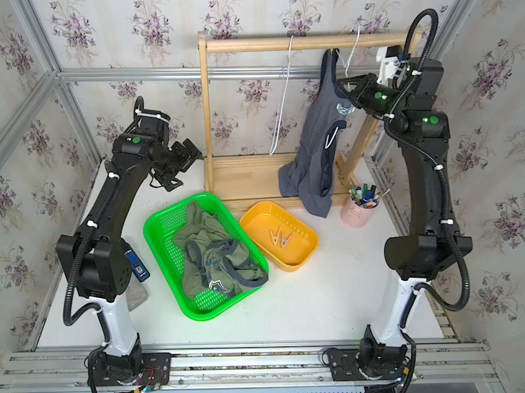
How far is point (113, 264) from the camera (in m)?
0.476
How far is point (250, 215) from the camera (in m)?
0.989
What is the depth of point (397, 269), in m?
0.560
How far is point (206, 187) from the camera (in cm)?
108.5
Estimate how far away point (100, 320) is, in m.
0.551
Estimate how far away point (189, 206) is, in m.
0.979
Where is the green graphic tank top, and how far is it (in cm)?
(213, 261), 83.5 cm
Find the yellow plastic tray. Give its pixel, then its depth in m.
(281, 238), 0.979 m
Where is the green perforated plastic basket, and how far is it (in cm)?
(160, 230), 98.1 cm
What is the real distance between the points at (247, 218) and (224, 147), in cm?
38.1
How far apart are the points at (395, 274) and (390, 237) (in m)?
0.072
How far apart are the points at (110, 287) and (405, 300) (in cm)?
56.4
